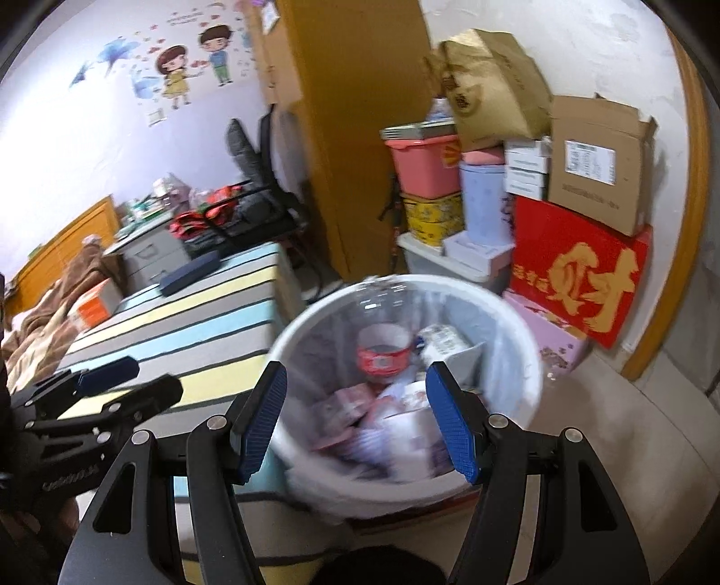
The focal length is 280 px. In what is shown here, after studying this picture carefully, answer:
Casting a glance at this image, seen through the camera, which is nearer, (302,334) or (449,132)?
(302,334)

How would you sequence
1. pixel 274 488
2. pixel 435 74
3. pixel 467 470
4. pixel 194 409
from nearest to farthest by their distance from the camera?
pixel 467 470
pixel 274 488
pixel 194 409
pixel 435 74

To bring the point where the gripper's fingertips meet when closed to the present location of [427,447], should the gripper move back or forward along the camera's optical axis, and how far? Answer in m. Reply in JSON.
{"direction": "forward", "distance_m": 0.019}

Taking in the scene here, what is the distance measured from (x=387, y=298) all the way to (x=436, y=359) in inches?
3.52

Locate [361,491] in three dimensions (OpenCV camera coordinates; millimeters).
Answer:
(5, 114, 135)

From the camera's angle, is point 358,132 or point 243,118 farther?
point 243,118

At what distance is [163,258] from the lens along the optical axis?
996 millimetres

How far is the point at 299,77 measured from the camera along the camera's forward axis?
64.5 centimetres

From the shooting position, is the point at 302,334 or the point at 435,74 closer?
the point at 302,334

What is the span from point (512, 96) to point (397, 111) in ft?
1.601

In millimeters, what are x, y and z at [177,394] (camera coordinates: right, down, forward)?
(-98, 54, 126)

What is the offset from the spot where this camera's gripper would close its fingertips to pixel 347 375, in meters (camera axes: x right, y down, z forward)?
(-0.008, 0.059, 0.205)

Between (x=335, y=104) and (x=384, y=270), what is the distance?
2.180 ft

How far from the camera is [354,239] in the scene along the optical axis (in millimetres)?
997

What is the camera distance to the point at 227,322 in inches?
13.06

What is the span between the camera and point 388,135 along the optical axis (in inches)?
31.42

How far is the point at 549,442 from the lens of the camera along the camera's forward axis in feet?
0.209

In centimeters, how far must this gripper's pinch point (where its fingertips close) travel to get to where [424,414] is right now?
6.5

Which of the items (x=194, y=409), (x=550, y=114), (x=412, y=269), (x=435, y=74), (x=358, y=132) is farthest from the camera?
(x=412, y=269)

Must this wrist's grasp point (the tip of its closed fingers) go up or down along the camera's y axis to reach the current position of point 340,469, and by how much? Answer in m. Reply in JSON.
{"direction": "down", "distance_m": 0.099}

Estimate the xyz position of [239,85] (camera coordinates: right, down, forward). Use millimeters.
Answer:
(-637, -1195, 1112)

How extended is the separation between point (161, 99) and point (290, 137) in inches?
35.84

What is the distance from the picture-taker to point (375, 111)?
0.775m

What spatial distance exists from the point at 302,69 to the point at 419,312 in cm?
81.5

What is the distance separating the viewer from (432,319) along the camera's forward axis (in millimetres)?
310

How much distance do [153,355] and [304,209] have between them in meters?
0.811

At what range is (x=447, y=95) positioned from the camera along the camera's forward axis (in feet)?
1.796
